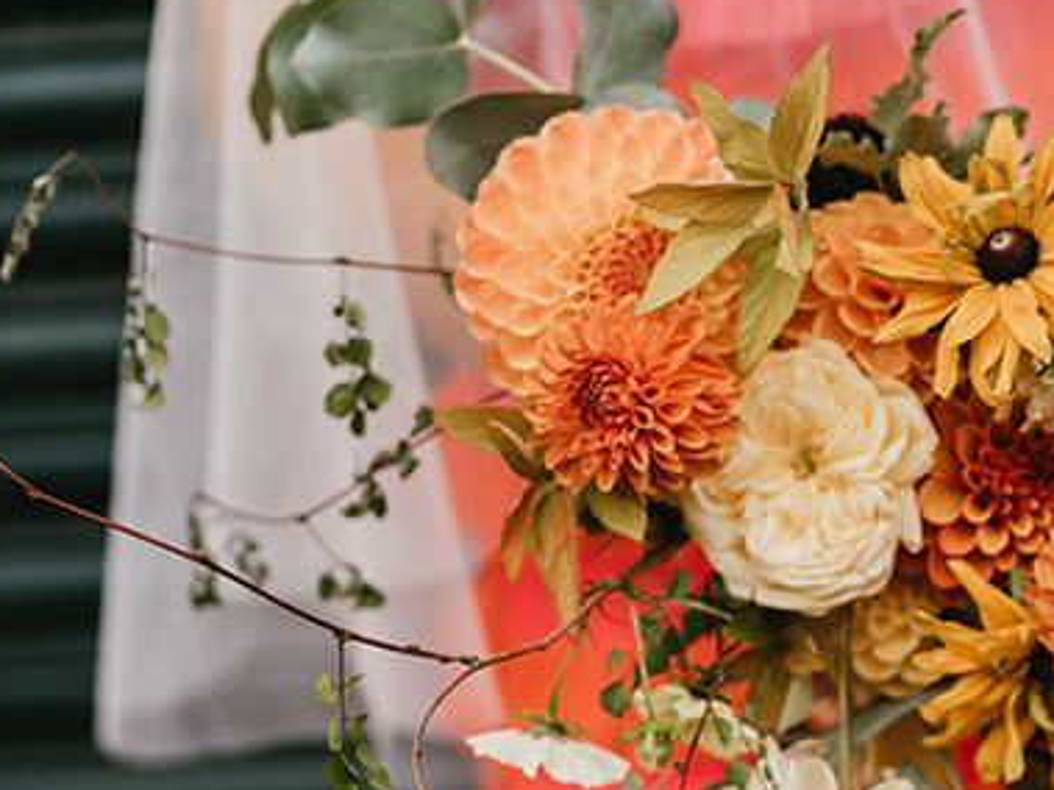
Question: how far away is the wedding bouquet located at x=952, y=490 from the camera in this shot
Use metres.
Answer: Somewhere near 1.081 m.

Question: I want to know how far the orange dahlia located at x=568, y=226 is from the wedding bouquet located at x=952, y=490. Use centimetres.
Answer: They're about 14.2 cm apart.

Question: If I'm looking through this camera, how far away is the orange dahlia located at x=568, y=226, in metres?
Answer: Roughly 1.074 m from the viewpoint.

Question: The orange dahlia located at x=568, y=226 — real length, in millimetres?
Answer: It's 90 mm long.

